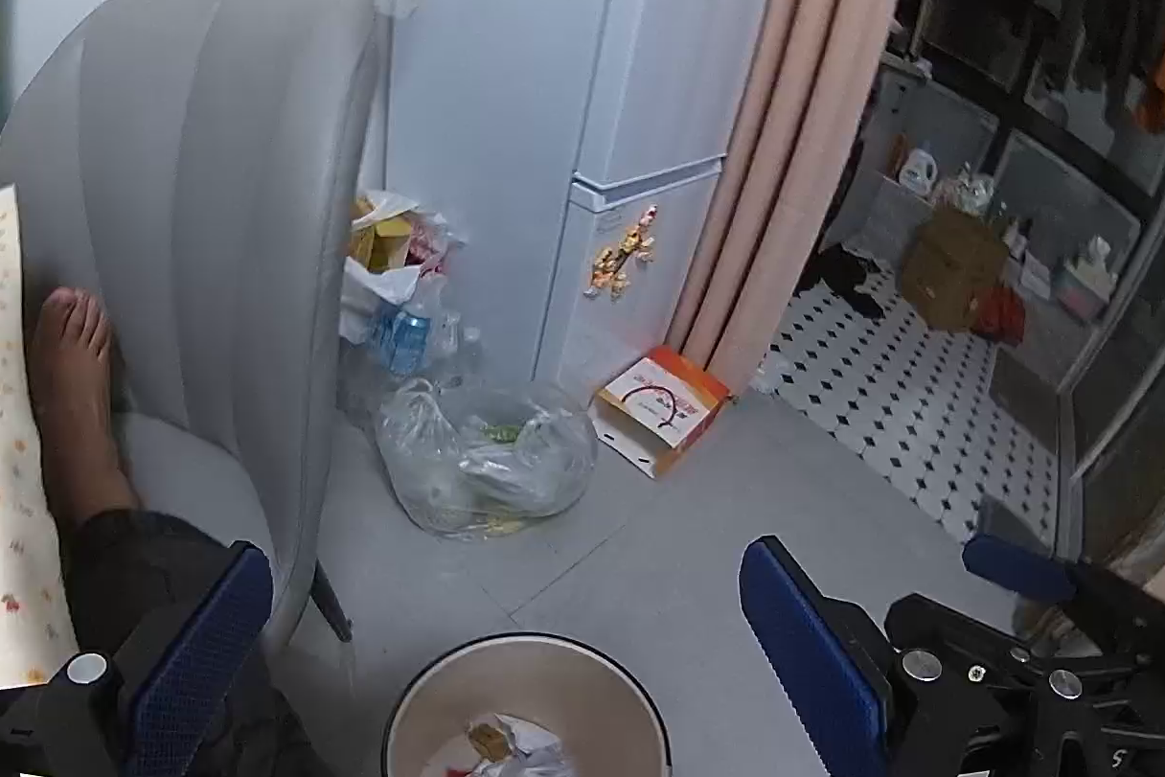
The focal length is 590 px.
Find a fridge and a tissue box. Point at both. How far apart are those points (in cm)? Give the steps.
Fridge: pixel (575, 54), depth ~ 74.5 cm
Tissue box: pixel (659, 403), depth ~ 121.7 cm
Offset across the image ~ 56.2 cm
Depth offset = 121.7 - 74.5 = 47.2 cm
Total distance = sqrt(offset across the image**2 + depth offset**2) = sqrt(56.2**2 + 47.2**2) = 73.4 cm
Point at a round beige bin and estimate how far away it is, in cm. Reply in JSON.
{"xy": [548, 680], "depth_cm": 54.1}
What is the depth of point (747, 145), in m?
1.039
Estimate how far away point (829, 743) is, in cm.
6.7
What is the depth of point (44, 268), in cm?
47.6
